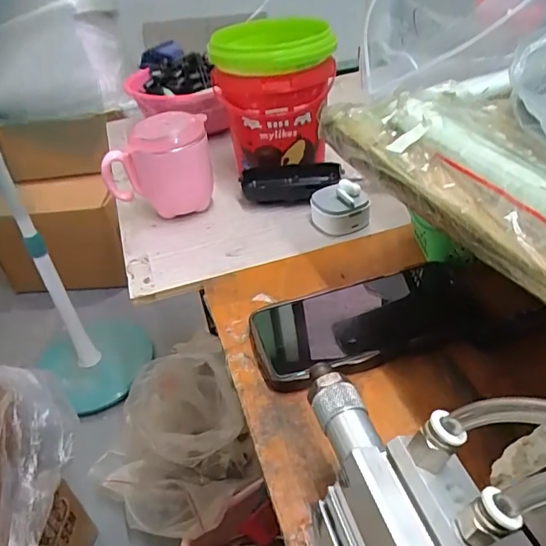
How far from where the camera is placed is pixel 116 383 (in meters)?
1.342

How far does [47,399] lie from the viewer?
2.498 feet

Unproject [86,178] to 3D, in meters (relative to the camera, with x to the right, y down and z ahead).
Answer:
(-0.593, -0.300, 1.575)

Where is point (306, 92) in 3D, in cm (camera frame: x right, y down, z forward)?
(3.5, -18.7, 51.5)

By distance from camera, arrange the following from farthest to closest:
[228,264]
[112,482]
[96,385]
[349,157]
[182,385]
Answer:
[96,385], [182,385], [112,482], [228,264], [349,157]

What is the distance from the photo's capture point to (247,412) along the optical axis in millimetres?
329

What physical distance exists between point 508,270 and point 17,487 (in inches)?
27.30

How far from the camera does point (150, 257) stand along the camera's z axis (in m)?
0.492

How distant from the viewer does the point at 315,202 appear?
494 mm

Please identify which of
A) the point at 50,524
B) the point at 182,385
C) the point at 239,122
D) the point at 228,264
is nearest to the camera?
the point at 228,264

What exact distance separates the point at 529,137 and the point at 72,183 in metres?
1.582

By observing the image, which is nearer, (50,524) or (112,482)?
(50,524)

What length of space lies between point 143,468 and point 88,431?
24.4 cm

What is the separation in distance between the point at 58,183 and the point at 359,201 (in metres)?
1.427

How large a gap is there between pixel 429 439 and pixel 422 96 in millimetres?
228

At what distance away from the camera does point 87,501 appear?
97.8 cm

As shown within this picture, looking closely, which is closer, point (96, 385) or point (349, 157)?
point (349, 157)

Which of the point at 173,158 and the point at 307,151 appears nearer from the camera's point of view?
the point at 173,158

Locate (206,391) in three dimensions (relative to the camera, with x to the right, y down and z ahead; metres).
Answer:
(-0.152, 0.272, 1.139)

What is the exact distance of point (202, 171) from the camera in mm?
547

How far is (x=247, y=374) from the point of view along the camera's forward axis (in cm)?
35.4

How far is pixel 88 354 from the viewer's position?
131.3 centimetres

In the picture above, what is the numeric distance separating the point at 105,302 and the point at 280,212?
1157 millimetres
